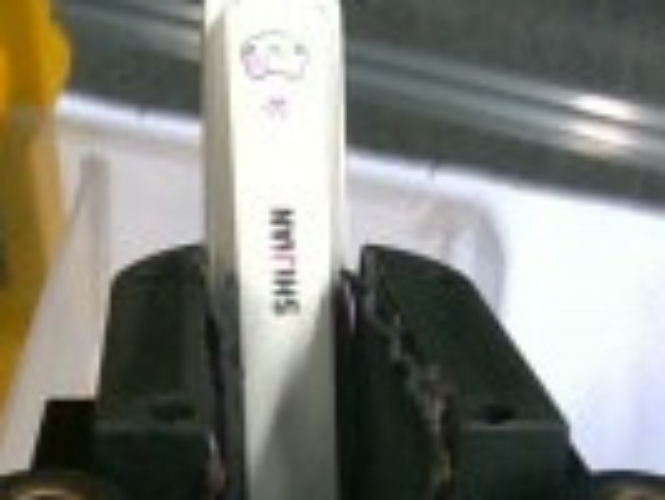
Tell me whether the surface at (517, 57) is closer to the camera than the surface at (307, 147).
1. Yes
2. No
2
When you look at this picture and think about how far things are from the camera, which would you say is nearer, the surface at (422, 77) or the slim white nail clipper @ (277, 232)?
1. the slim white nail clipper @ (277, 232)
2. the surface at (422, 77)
1
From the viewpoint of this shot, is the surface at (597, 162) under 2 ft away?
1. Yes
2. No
2
